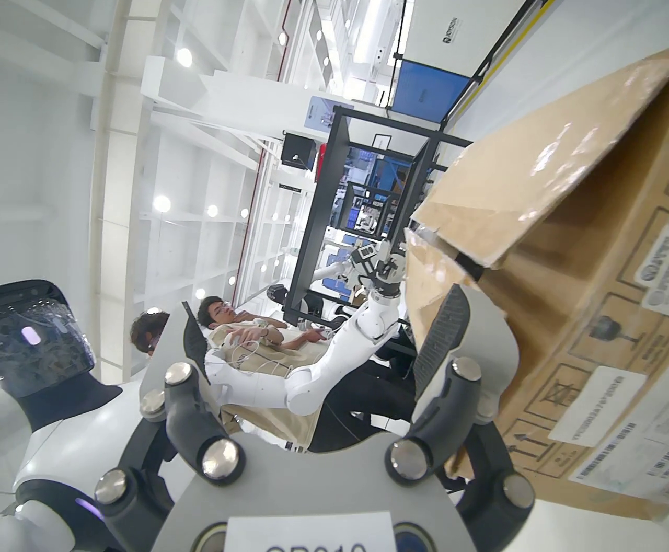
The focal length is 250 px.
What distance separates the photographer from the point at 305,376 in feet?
2.372

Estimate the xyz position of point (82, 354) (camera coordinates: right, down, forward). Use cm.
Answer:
(-48.6, 14.8, 49.2)

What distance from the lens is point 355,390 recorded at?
1.043m

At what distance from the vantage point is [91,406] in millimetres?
445

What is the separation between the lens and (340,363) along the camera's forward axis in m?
0.682

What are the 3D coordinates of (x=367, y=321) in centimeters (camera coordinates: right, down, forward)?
(10.5, 11.4, 65.7)

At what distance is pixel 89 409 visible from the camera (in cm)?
44.0

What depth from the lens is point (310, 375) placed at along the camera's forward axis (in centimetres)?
72.1

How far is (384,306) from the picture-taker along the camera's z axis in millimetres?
610

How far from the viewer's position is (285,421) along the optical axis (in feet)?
2.847

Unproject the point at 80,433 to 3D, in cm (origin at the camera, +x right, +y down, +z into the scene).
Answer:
(-40.3, 25.2, 39.6)

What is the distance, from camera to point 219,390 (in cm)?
67.7
